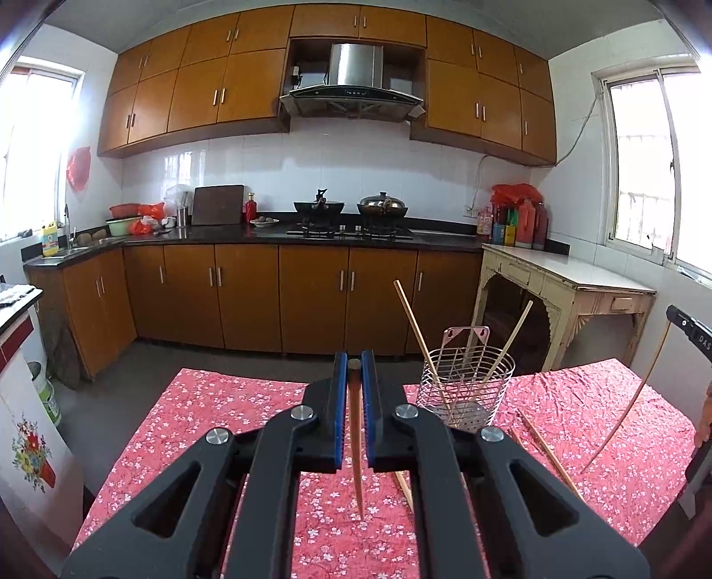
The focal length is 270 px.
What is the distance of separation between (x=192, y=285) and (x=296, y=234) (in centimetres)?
70.8

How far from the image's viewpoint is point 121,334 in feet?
4.365

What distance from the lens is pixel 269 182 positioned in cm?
182.7

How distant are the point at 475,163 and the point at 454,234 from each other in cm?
61.8

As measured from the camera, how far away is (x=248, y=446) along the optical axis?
0.061 m

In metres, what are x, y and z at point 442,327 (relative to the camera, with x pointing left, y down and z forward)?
(-0.539, 0.237, 1.649)

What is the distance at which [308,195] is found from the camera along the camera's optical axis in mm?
1878

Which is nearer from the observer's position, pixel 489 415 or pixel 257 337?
pixel 489 415

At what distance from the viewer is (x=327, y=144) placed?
1.777 meters

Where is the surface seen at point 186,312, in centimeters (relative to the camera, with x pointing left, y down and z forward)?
(106.6, 14.7, 149.5)

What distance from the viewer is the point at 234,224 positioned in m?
1.813

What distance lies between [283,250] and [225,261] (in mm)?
344

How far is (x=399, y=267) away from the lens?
150.0 centimetres

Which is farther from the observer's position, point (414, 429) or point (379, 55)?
point (379, 55)

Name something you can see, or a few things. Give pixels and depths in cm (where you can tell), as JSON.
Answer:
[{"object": "red floral tablecloth", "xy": [214, 414], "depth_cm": 38.2}, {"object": "wooden chopstick", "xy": [356, 441]}, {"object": "wire utensil basket", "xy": [465, 392]}]

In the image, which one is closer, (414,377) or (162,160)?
(414,377)

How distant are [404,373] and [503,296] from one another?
772mm

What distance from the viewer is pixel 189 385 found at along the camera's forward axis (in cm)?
43.2
